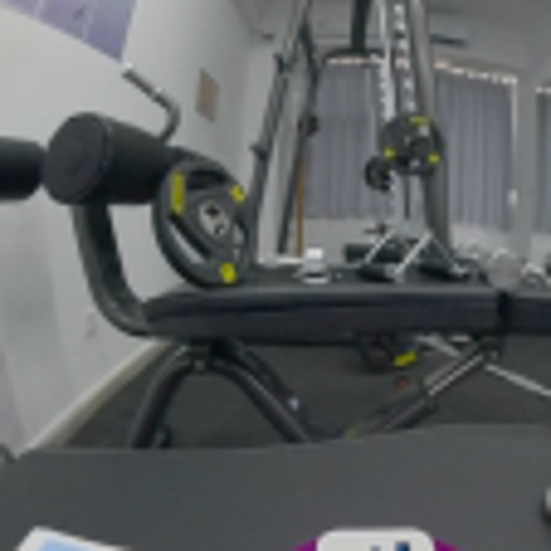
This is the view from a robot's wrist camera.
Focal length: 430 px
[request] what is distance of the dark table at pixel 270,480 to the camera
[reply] Close to 0.3 m.
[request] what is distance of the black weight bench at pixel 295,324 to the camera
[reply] Close to 0.7 m.
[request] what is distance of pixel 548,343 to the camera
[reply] Close to 2.4 m.
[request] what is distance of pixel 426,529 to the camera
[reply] Close to 0.2 m.
